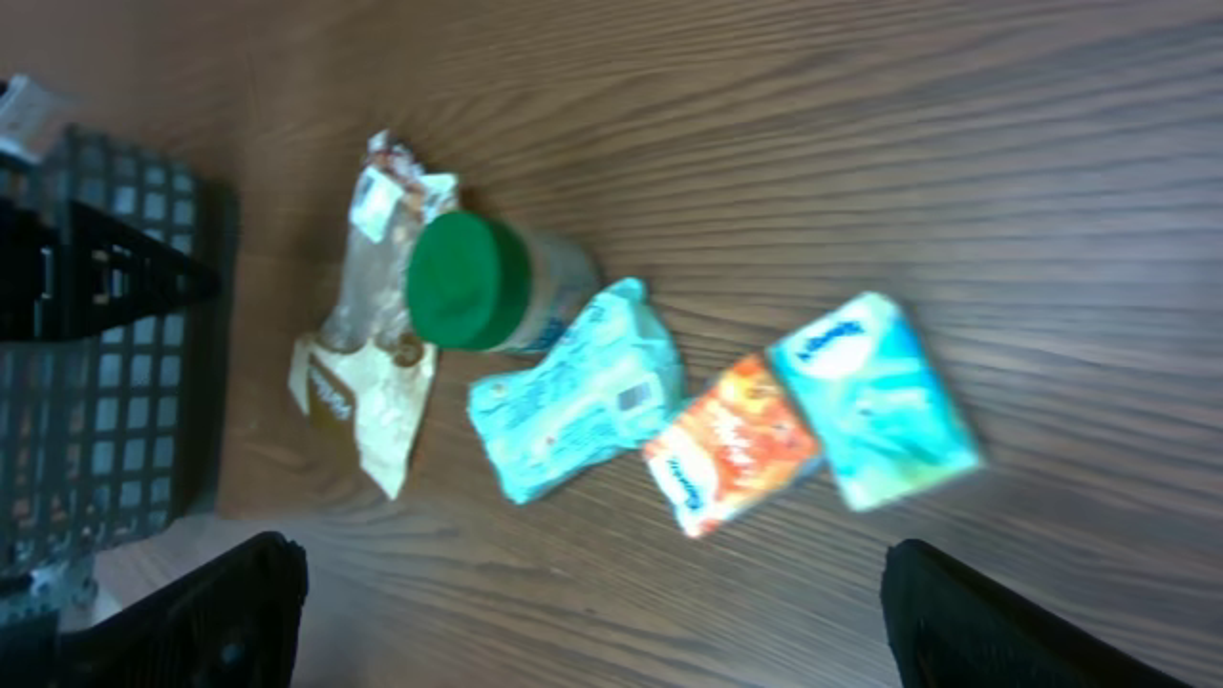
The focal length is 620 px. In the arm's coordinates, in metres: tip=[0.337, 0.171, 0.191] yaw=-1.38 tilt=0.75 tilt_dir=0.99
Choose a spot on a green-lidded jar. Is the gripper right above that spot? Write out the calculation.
Green-lidded jar: pixel (503, 283)
Going straight down, the gripper lands at: (854, 460)
Error right in the picture ~ -0.137 m
Error up in the picture ~ 0.072 m
Picture right, in the arm's axes = (cos(yaw), sin(yaw)) = (cos(-1.38), sin(-1.38)) = (0.190, -0.982)
Picture up, in the arm's axes = (-sin(yaw), cos(yaw)) = (0.982, 0.190)
Move = error right * picture right + error up * picture up = -0.137 * (0.190, -0.982) + 0.072 * (0.982, 0.190) = (0.045, 0.148) m
New position = tip + move = (0.337, 0.171) + (0.045, 0.148) = (0.382, 0.319) m
Length of the move = sqrt(0.045**2 + 0.148**2) = 0.155 m
Lined up (within 0.02 m)? 0.155 >= 0.02, so no
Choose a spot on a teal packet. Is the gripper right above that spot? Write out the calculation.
Teal packet: pixel (566, 411)
Going straight down, the gripper lands at: (854, 460)
Error right in the picture ~ -0.143 m
Error up in the picture ~ 0.014 m
Picture right, in the arm's axes = (cos(yaw), sin(yaw)) = (cos(-1.38), sin(-1.38)) = (0.190, -0.982)
Picture up, in the arm's axes = (-sin(yaw), cos(yaw)) = (0.982, 0.190)
Move = error right * picture right + error up * picture up = -0.143 * (0.190, -0.982) + 0.014 * (0.982, 0.190) = (-0.013, 0.143) m
New position = tip + move = (0.337, 0.171) + (-0.013, 0.143) = (0.324, 0.314) m
Length of the move = sqrt((-0.013)**2 + 0.143**2) = 0.144 m
Lined up (within 0.02 m)? 0.144 >= 0.02, so no
